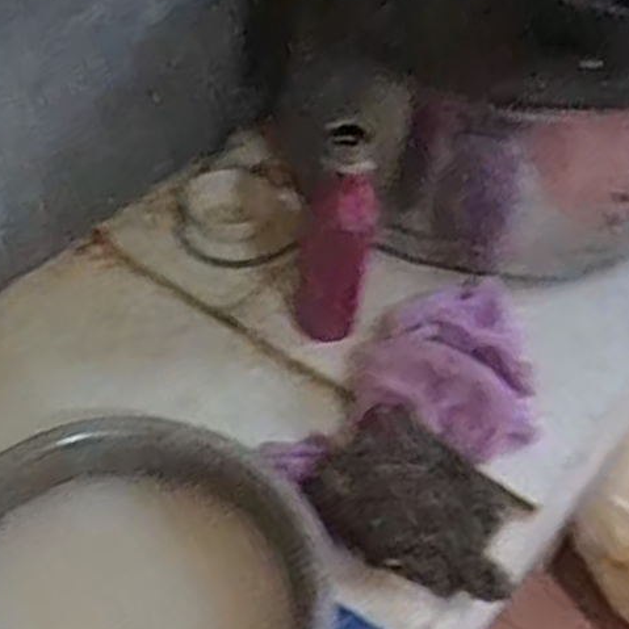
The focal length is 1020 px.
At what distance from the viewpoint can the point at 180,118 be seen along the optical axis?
1.235 metres

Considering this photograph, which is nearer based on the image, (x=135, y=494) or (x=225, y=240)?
(x=135, y=494)

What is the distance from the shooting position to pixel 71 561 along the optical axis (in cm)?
80.3

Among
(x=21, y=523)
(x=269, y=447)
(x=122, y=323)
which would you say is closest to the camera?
(x=21, y=523)

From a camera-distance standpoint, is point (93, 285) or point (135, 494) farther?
point (93, 285)

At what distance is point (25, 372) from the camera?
111.4 cm

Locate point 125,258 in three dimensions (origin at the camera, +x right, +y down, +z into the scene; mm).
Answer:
(-224, -67, 1207)

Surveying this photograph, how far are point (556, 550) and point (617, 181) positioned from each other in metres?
0.611

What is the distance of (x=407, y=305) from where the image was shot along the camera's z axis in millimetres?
1168

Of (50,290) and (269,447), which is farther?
(50,290)

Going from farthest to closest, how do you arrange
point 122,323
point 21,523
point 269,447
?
1. point 122,323
2. point 269,447
3. point 21,523

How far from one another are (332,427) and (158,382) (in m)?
0.201

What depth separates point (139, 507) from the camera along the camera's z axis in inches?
33.14

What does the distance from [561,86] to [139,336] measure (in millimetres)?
527

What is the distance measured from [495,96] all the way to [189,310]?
413mm

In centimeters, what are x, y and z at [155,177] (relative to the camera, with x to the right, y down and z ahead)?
(-19.6, -16.8, 125.9)

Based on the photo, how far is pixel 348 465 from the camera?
0.972 metres

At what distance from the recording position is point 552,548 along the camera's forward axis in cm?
144.9

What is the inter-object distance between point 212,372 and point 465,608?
0.370 meters

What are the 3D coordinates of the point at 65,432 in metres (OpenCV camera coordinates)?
(-0.218, 0.103, 0.888)

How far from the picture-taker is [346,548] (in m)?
0.934

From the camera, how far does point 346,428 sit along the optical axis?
1.028m

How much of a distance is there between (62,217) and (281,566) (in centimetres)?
54.1
